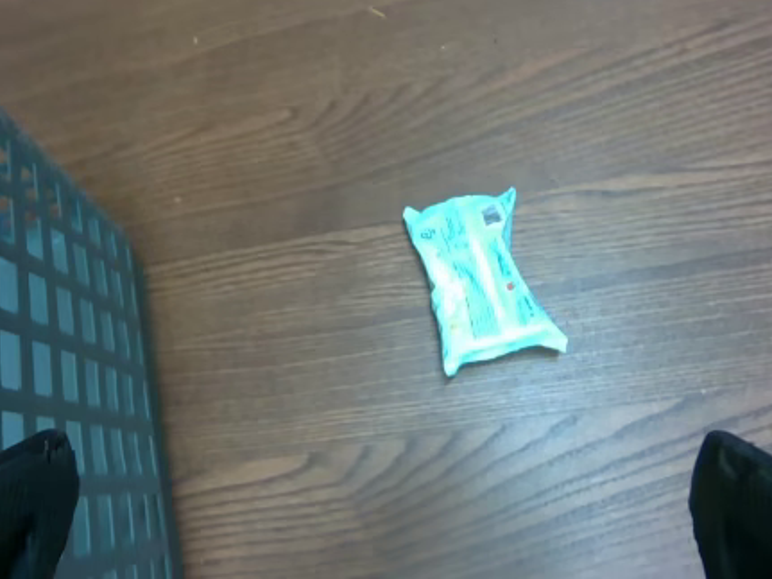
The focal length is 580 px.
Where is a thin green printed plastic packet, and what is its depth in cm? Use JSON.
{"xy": [493, 321], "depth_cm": 38.8}
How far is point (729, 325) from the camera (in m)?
0.39
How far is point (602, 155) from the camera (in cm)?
44.4
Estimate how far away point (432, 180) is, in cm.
45.9
